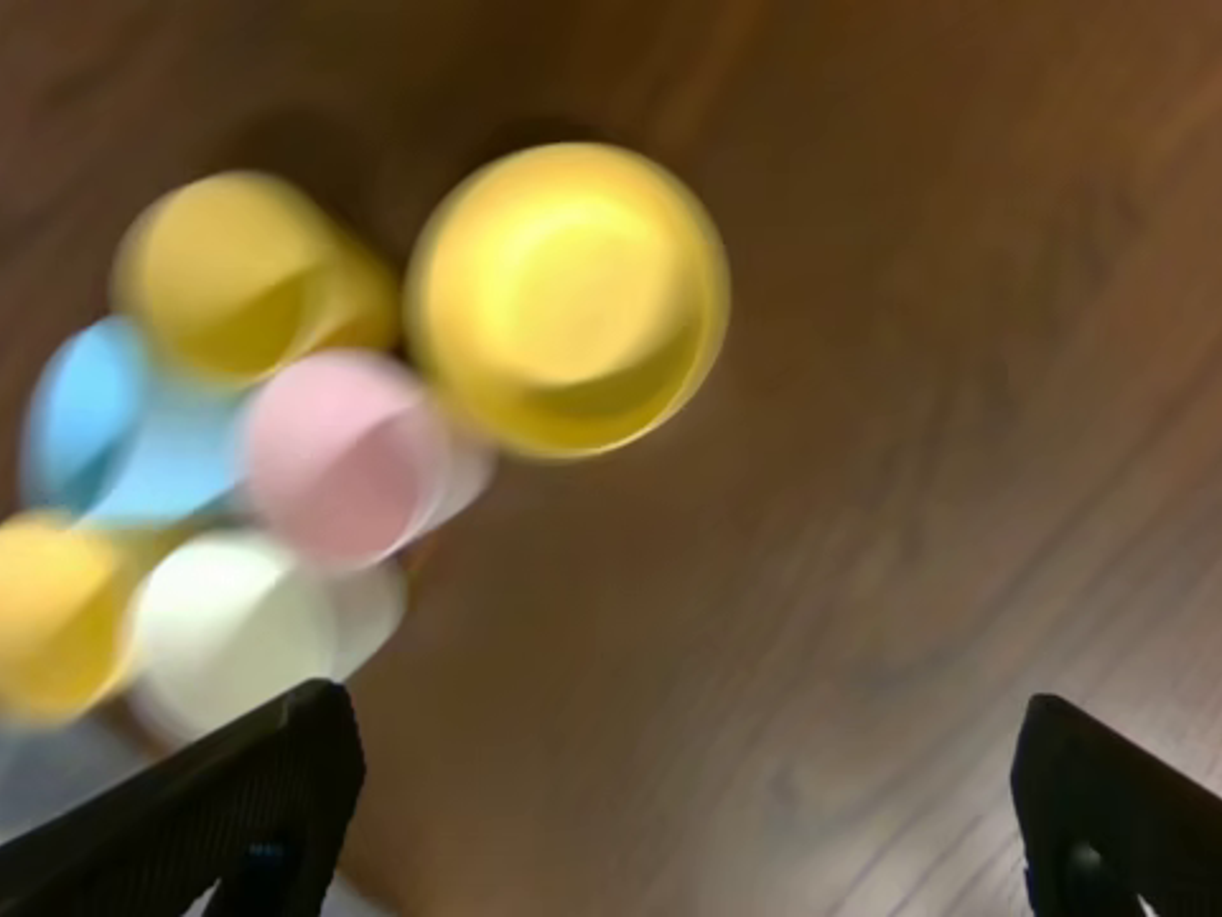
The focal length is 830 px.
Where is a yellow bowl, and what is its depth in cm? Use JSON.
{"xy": [566, 284], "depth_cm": 36.0}
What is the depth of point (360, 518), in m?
0.297
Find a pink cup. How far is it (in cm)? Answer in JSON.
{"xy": [367, 469], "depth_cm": 29.7}
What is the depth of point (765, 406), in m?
0.352
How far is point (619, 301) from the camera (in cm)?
35.8
